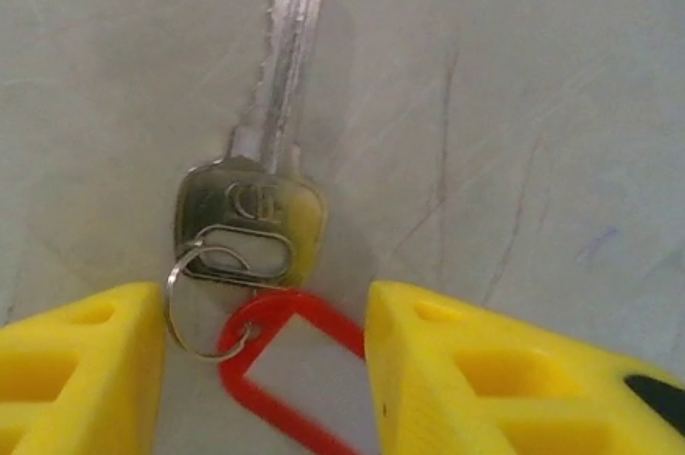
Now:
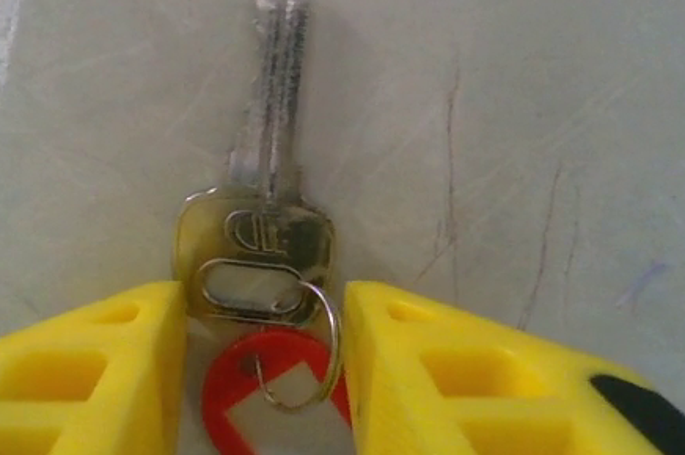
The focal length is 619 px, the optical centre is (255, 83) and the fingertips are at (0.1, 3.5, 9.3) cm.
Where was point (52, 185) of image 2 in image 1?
[80, 136]
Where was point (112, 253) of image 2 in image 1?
[131, 204]
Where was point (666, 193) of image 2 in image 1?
[623, 167]
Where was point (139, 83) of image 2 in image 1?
[168, 44]
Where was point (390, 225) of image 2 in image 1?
[388, 186]
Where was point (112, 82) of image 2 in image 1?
[143, 41]
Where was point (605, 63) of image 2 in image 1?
[582, 51]
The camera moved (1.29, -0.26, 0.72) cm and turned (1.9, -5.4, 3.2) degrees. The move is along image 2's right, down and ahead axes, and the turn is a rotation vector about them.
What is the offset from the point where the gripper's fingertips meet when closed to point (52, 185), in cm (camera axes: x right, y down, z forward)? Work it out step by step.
In image 1: (80, 136)
Lens distortion: small
With the camera's turn undone = (80, 136) rotated by (-1.9, 5.4, -3.2) degrees = (145, 163)
Disparity in x = 145 - 52 = 93 px
Pixels from centre = 145 - 255 = -110 px
Depth = (focal length * move right - pixels from centre * move ahead) / disparity = (619 * 1.29 - (-110) * 0.72) / 93 = (798.51 - (-79.2)) / 93 = 877.71 / 93 = 9.4 cm
Right of the camera = (x - centre x) * depth / focal length = (52 - 255) * 9.4 / 619 = -3.1 cm
Down from the camera = (y - centre y) * depth / focal length = (185 - 83) * 9.4 / 619 = 1.5 cm
Offset = (right, down, depth) - fingertips = (-3.1, 1.5, 9.4) - (0.1, 3.5, 9.3) = (-3.2, -2.0, 0.1) cm
Would the fingertips close on that exact spot? maybe
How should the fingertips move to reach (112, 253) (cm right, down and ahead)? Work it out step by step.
In image 1: (131, 204)
Lens distortion: small
With the camera's turn undone = (131, 204) rotated by (-1.9, 5.4, -3.2) degrees = (197, 229)
Disparity in x = 197 - 112 = 85 px
Pixels from centre = 197 - 255 = -58 px
Depth = (focal length * move right - pixels from centre * move ahead) / disparity = (619 * 1.29 - (-58) * 0.72) / 85 = (798.51 - (-41.76)) / 85 = 840.27 / 85 = 9.9 cm
Right of the camera = (x - centre x) * depth / focal length = (112 - 255) * 9.9 / 619 = -2.3 cm
Down from the camera = (y - centre y) * depth / focal length = (253 - 83) * 9.9 / 619 = 2.7 cm
Offset = (right, down, depth) - fingertips = (-2.3, 2.7, 9.9) - (0.1, 3.5, 9.3) = (-2.4, -0.8, 0.6) cm
Would the fingertips close on that exact spot? maybe
